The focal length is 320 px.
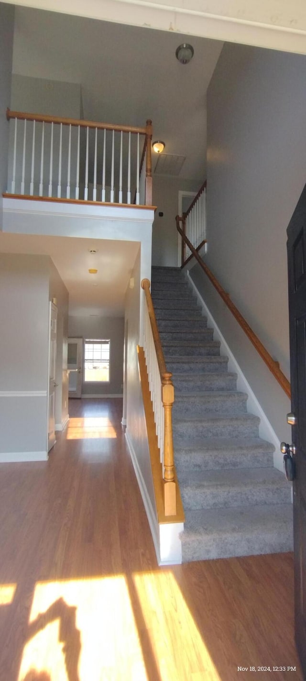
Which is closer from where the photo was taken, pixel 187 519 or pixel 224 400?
pixel 187 519

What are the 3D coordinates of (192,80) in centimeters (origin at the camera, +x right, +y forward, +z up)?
(58, 472, 382)

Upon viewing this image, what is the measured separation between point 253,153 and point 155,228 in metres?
4.17

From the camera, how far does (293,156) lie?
2.50 meters

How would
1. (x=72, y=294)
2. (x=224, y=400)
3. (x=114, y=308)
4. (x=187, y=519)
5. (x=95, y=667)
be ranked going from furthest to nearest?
(x=114, y=308) > (x=72, y=294) > (x=224, y=400) > (x=187, y=519) > (x=95, y=667)

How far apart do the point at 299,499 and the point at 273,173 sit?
8.69ft

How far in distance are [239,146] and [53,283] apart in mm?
2941

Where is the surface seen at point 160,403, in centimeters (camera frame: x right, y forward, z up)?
(6, 239, -47)

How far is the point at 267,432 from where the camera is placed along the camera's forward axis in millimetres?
2863

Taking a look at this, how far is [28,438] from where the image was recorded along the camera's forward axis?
4133 mm

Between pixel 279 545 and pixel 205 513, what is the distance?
509 millimetres

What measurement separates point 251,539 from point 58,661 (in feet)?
4.19

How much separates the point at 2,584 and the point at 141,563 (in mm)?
814

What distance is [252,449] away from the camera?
270cm

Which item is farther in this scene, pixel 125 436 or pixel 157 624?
pixel 125 436

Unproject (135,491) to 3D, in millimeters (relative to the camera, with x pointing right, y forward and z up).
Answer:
(-172, 3160, -1488)

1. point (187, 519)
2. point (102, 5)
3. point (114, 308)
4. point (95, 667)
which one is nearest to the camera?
point (102, 5)

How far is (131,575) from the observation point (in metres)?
1.93

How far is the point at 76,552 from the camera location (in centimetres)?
215

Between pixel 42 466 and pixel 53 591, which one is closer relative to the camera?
pixel 53 591

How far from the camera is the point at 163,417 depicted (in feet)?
7.33

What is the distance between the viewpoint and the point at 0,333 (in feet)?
13.6

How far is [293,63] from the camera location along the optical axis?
8.09ft
